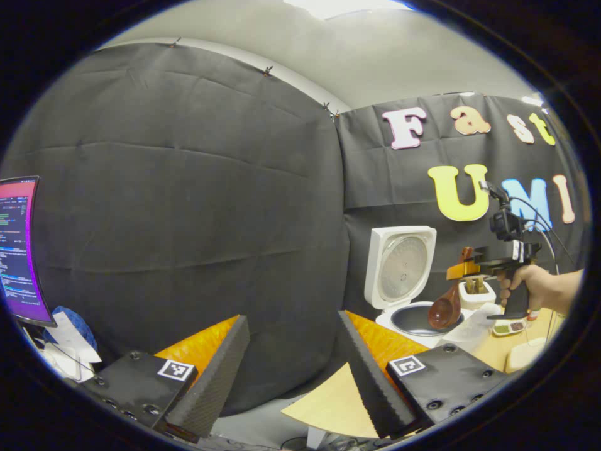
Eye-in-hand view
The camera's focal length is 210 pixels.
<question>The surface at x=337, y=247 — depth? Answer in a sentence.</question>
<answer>The camera is separated from the surface at x=337, y=247 by 117 cm.</answer>
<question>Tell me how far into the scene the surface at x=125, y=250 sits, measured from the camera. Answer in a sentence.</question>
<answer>In this image, the depth of the surface at x=125, y=250 is roughly 43 cm.</answer>
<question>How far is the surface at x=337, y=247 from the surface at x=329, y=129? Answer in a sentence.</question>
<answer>The real-world distance between the surface at x=337, y=247 and the surface at x=329, y=129 is approximately 93 cm.</answer>
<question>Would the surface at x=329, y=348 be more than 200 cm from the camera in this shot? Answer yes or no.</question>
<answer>No</answer>
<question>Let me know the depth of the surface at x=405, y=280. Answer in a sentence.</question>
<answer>Along the camera's viewing axis, the surface at x=405, y=280 is 54 cm out.</answer>
